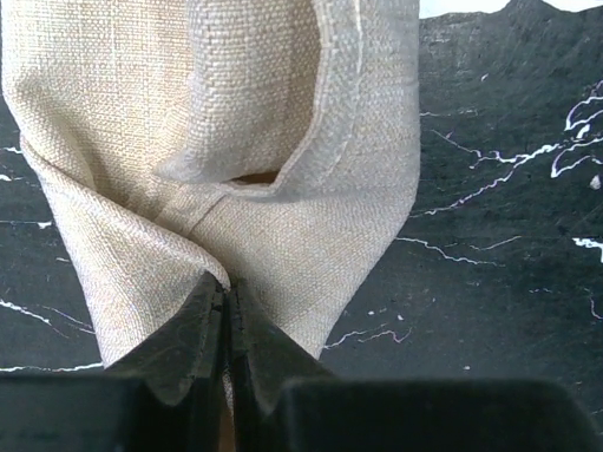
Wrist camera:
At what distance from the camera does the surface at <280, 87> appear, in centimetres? 9.7 cm
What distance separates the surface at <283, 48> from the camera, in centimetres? 9.3 cm
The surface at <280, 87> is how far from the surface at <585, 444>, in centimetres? 7.7 cm
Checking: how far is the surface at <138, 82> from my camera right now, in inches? 4.9 in
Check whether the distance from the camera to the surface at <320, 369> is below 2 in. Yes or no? no
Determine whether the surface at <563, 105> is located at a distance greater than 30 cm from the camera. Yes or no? no
